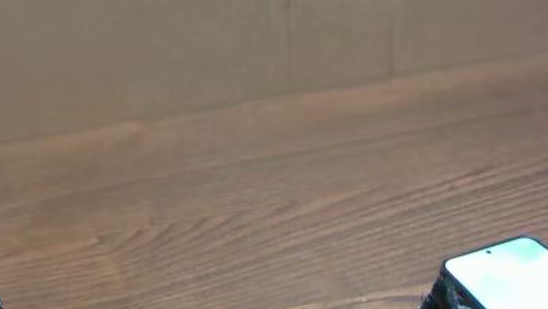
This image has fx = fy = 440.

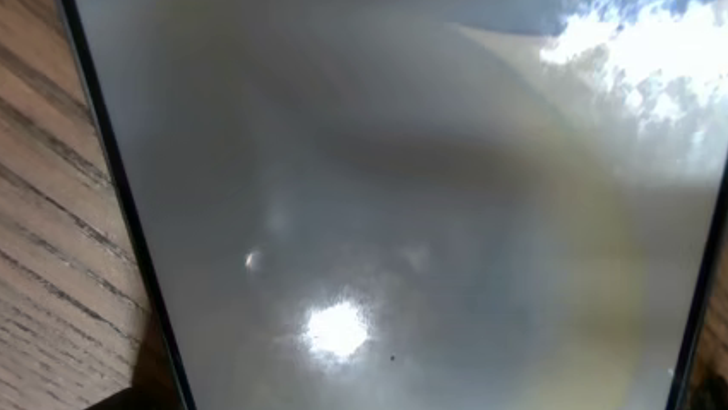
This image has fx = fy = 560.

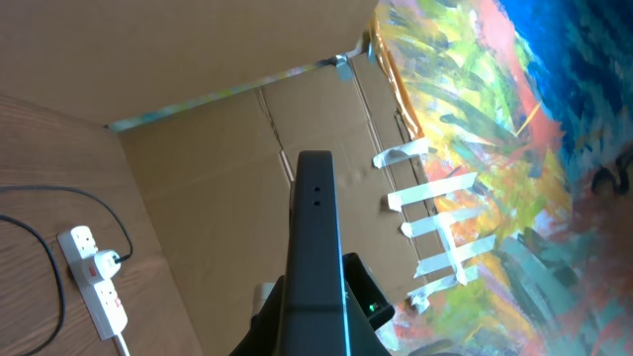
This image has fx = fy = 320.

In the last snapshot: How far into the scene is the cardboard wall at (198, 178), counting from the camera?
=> Looks like 96.8 centimetres.
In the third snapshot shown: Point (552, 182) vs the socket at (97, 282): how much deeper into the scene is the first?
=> Approximately 56.9 centimetres.
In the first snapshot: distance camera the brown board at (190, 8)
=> That's 55.3 centimetres.
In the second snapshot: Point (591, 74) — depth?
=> Approximately 6.5 centimetres.
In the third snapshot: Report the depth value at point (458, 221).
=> The camera is 106.7 centimetres from point (458, 221).
